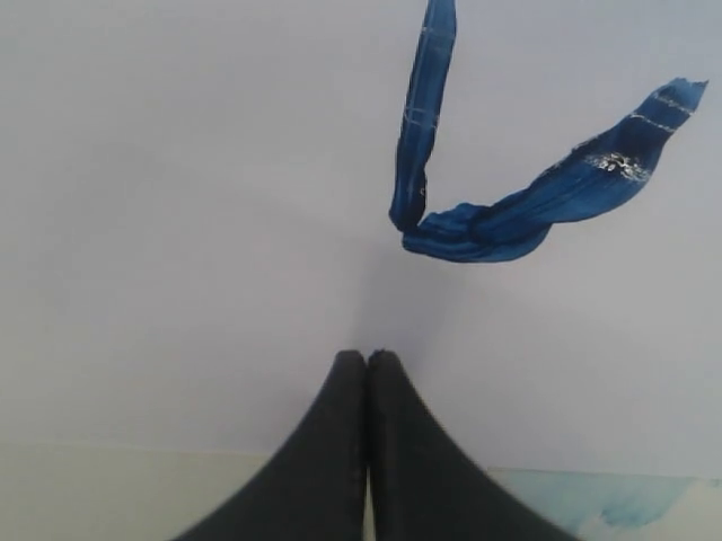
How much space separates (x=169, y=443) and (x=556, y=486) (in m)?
0.097

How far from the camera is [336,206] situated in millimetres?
154

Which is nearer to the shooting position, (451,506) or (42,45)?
(451,506)

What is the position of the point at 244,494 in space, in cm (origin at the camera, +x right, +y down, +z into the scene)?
(-1.4, 3.0, 6.8)

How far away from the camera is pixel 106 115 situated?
0.486 feet

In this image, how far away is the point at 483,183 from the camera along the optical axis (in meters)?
0.165

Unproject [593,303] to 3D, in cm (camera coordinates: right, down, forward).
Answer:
(6.7, 1.7, 16.1)

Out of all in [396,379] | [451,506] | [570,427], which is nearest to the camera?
[451,506]

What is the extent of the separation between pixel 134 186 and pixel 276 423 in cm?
7.0

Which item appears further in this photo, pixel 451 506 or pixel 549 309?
pixel 549 309

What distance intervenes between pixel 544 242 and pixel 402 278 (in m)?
0.046

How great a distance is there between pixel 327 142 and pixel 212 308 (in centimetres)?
5.7

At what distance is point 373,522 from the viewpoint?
0.098 m

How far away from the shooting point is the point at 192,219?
0.145 m

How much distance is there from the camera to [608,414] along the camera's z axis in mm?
152

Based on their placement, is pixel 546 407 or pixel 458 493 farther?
pixel 546 407

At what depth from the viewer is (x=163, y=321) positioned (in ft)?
0.448

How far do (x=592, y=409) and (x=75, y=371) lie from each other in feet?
0.434

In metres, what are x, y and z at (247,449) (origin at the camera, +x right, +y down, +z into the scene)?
(-0.027, 0.049, 0.134)

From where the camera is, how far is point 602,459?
0.148 m

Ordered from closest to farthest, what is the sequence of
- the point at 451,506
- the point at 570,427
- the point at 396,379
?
the point at 451,506
the point at 396,379
the point at 570,427

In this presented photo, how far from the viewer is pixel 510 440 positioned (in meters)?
0.144

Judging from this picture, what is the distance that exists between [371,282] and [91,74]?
0.094 meters
